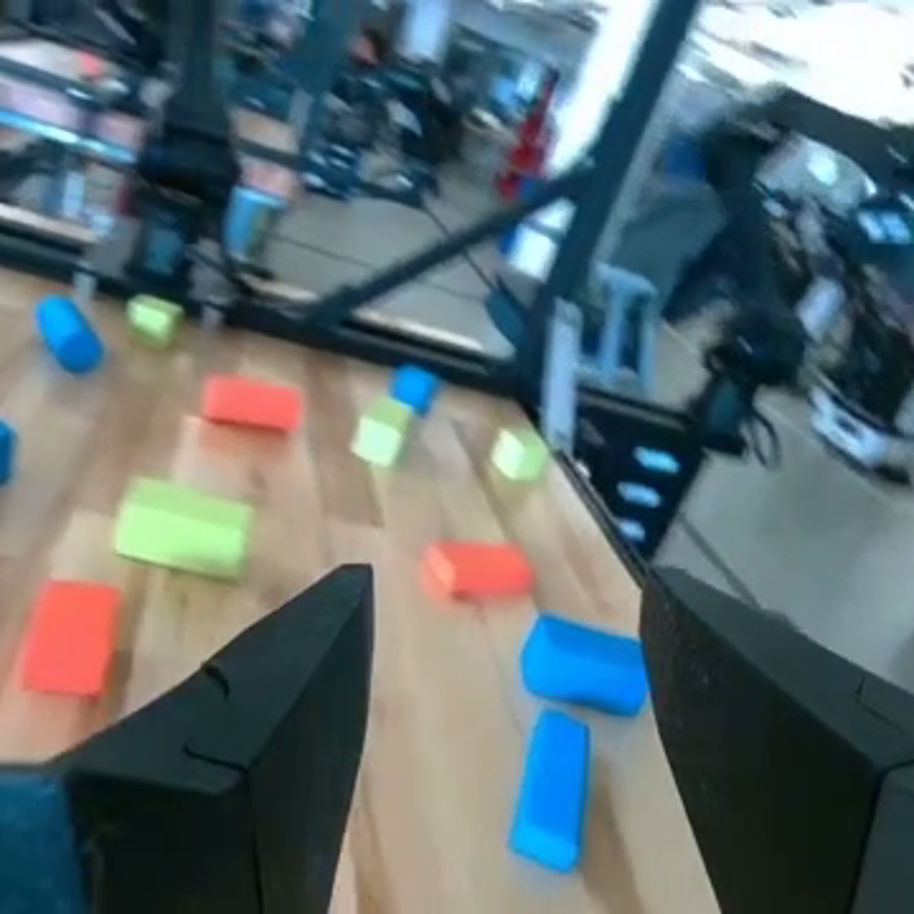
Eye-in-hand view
Query: In this gripper-camera view, which is farther from the fingertips: the red block at (473, 569) or the red-orange block at (67, 635)?
Result: the red block
Query: Is the end effector's horizontal position to the right of the yellow-green block at (178, 524)? Reply YES or NO.
Result: YES
Query: In the direction the gripper is pointing, would moving 10 cm take the fingertips beyond the yellow-green block at (178, 524)? Reply YES or NO.
Result: NO
